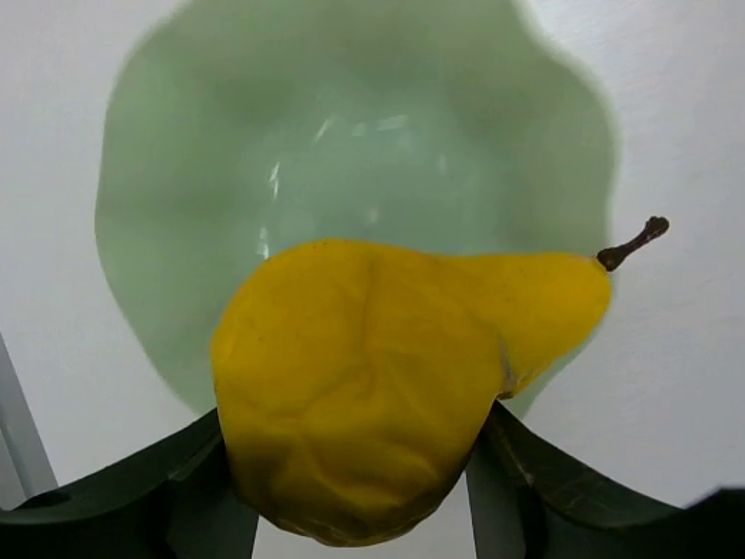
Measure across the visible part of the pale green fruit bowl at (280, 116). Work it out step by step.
Actual span: about 21.0 cm
Opposite edges: (97, 243), (559, 54)
Apparent span = sqrt((559 - 97)^2 + (243 - 54)^2) = 499 px
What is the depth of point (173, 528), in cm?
8.2
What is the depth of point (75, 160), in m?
0.298
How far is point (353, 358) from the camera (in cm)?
9.7
